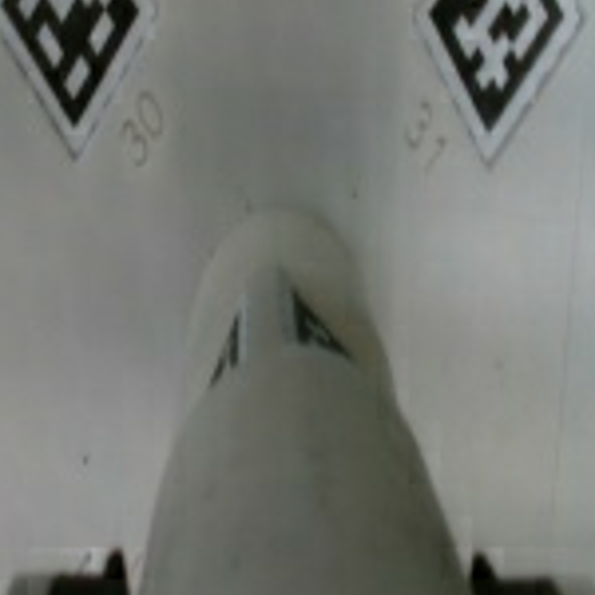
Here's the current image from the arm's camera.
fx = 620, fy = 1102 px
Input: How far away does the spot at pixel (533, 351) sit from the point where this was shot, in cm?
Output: 14.6
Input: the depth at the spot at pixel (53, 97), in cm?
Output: 13.1
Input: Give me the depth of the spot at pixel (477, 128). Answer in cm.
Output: 13.8
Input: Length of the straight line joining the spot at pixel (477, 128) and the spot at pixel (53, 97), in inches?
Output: 3.6
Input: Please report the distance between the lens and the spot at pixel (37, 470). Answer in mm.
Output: 142
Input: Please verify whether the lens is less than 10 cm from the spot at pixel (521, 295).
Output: no
